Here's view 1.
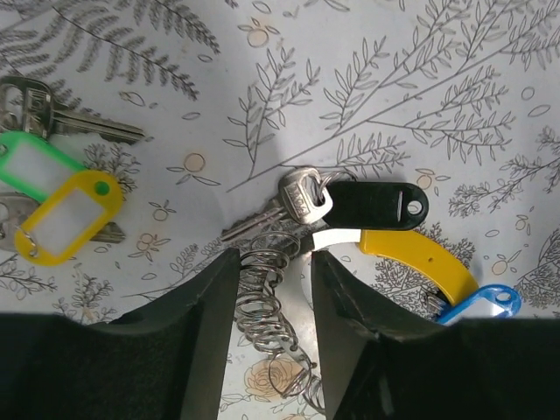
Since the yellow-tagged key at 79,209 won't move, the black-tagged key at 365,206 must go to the left in the image to meet it.
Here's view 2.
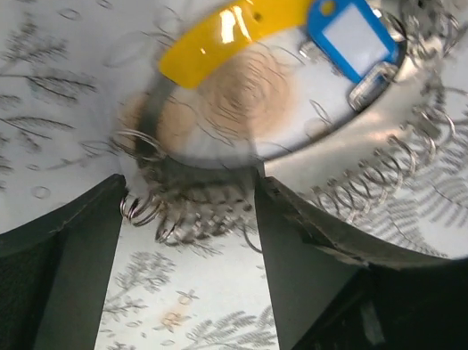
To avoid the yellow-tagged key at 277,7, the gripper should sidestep left.
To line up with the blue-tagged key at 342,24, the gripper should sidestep right.
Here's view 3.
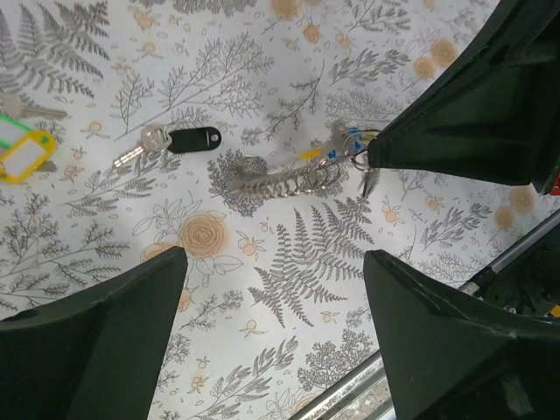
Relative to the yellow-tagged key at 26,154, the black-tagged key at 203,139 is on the right in the image.
